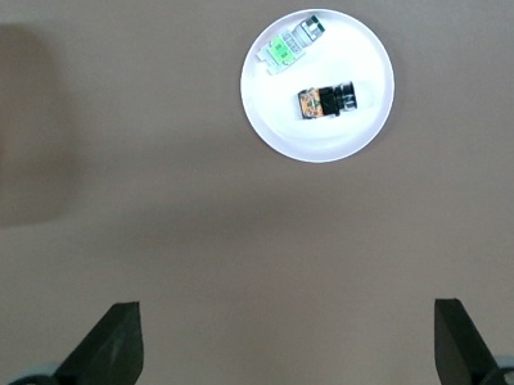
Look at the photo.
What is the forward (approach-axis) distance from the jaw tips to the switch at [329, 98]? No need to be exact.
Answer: About 44 cm
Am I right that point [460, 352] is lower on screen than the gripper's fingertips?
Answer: Yes
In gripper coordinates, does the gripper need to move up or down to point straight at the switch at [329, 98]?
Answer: Up
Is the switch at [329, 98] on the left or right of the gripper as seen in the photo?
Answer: Right
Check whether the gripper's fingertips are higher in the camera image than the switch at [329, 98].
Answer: No
